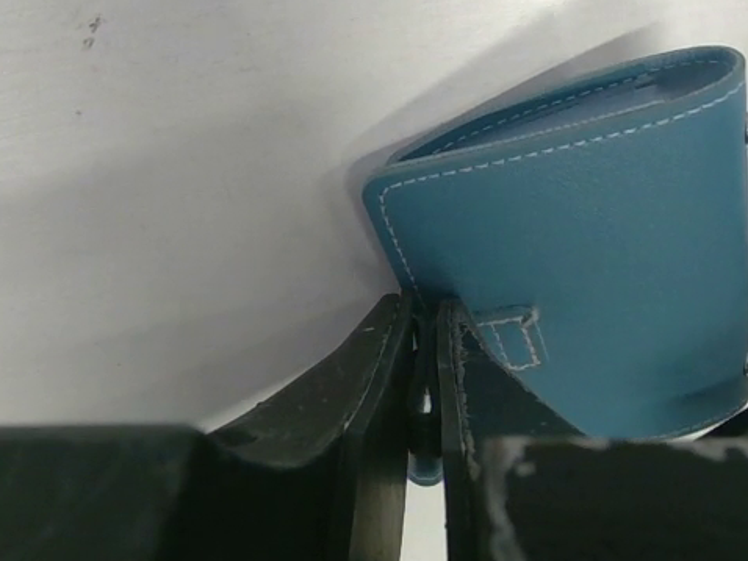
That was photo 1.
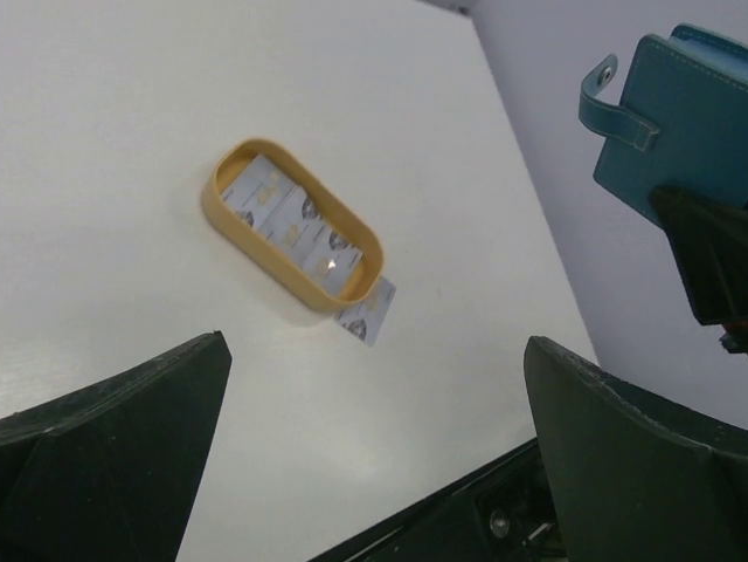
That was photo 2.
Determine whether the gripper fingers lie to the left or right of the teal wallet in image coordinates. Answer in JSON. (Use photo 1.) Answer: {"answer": "left"}
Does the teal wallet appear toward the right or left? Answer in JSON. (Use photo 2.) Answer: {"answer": "right"}
